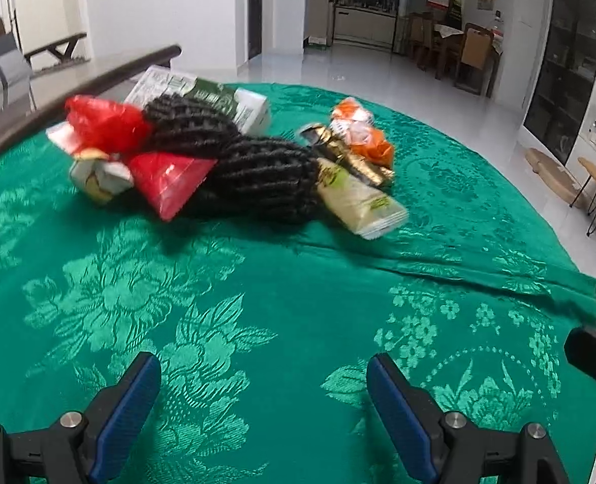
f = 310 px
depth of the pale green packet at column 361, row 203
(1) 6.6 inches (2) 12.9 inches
(1) 6.6 inches
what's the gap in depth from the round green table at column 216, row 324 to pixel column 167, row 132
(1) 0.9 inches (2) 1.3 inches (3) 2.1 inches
(2) 1.3 inches
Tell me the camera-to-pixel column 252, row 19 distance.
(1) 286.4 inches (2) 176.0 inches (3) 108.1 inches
(3) 108.1 inches
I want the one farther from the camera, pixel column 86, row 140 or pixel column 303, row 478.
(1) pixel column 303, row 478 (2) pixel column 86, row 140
(2) pixel column 86, row 140
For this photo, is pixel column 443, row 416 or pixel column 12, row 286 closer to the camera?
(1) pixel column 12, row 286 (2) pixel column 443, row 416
(2) pixel column 443, row 416
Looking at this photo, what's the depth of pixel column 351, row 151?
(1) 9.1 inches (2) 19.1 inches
(1) 9.1 inches
